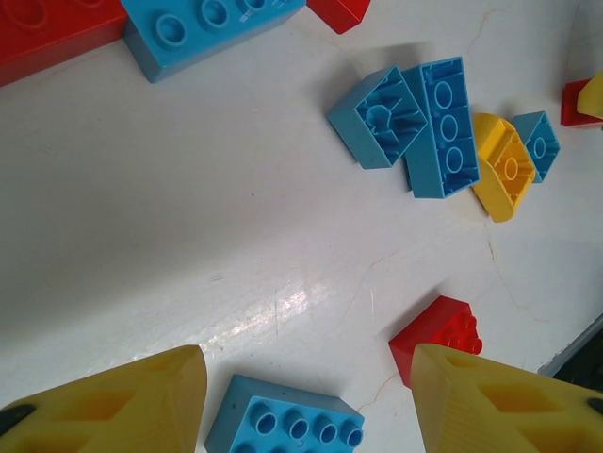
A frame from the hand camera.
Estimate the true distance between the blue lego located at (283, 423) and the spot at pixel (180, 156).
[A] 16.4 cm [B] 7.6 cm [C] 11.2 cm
[C] 11.2 cm
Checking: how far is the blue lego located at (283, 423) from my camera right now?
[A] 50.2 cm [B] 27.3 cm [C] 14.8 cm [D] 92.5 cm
[C] 14.8 cm
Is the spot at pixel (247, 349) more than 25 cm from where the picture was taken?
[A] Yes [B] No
[B] No
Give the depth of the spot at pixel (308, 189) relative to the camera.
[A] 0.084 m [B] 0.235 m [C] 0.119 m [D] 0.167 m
[D] 0.167 m
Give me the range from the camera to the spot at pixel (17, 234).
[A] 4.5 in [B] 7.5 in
[A] 4.5 in
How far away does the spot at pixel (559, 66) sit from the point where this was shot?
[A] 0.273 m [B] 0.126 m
[A] 0.273 m
